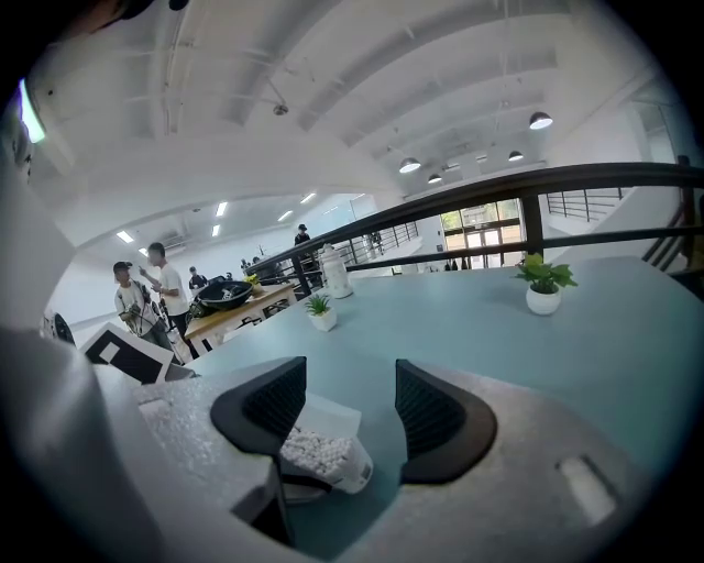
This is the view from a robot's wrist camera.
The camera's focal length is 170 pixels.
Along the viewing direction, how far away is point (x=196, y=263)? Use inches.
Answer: 176.8 inches.
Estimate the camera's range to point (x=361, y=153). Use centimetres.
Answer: Its depth is about 432.8 centimetres.
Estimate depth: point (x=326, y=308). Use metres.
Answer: The depth is 0.406 metres.
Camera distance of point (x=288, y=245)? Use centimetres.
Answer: Roughly 610.6 centimetres.
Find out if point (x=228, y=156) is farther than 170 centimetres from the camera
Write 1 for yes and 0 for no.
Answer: 1
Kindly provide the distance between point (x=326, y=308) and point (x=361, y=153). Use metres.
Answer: About 5.507 metres apart.
